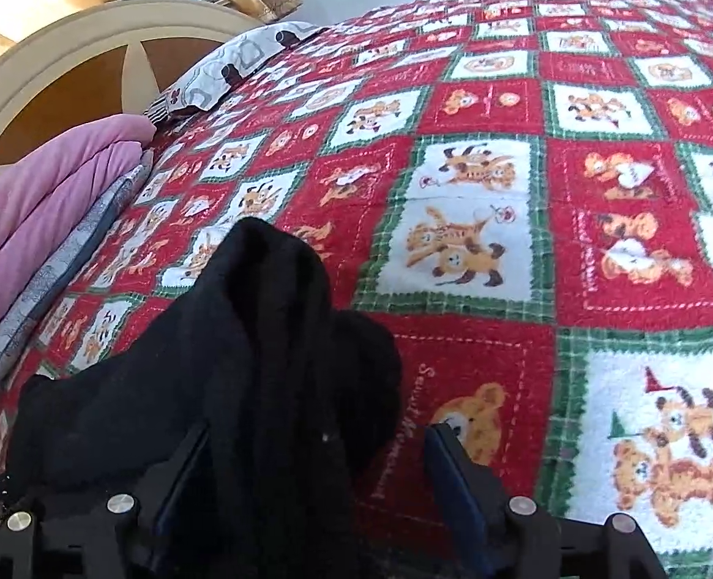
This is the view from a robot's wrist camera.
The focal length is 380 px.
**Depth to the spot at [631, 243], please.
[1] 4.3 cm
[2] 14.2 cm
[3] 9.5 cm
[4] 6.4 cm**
2

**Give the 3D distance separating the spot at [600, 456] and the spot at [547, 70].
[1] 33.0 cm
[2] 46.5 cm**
1

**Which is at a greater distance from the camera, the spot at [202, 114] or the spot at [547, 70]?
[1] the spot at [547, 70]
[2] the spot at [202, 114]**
2

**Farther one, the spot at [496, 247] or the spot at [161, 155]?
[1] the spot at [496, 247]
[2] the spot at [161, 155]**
2

